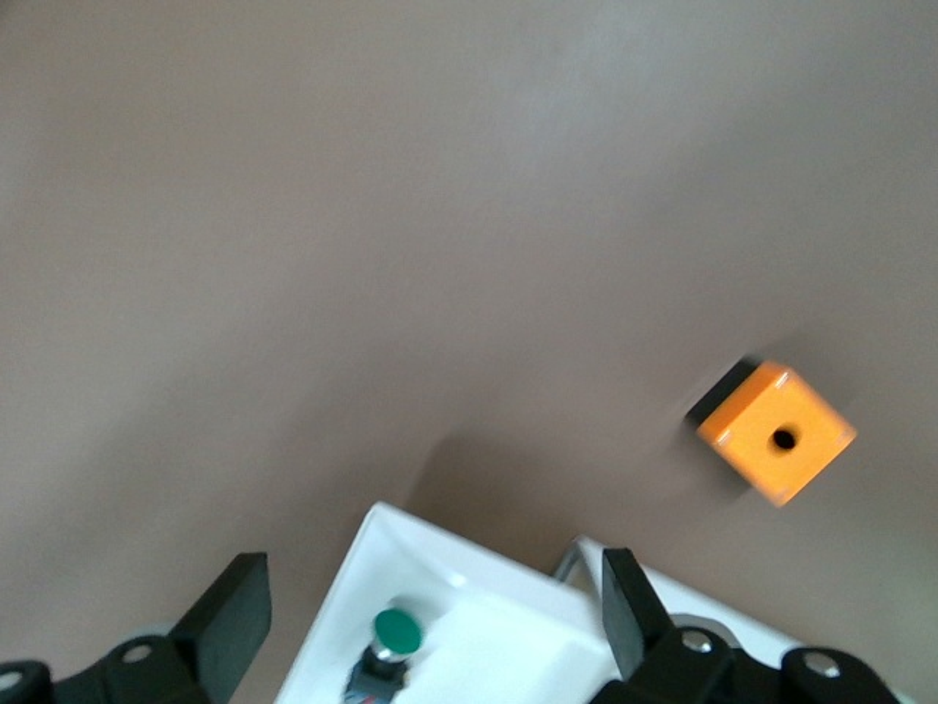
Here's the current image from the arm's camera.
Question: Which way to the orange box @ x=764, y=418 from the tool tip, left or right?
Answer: Right

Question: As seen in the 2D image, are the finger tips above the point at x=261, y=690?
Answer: Yes

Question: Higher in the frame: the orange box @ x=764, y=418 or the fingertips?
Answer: The orange box @ x=764, y=418

